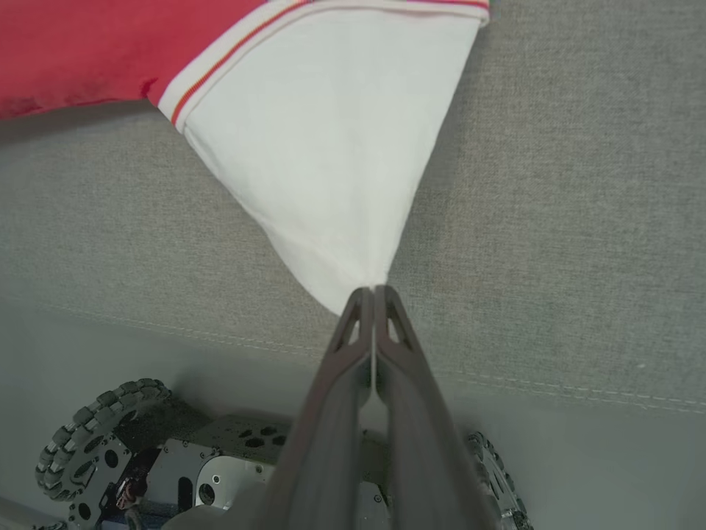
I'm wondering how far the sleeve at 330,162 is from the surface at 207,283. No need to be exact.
About 11 centimeters
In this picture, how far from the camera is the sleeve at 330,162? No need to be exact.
About 15 centimeters
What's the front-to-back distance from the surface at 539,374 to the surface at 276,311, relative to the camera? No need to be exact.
About 3 centimeters
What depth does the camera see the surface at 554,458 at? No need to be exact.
About 17 centimeters
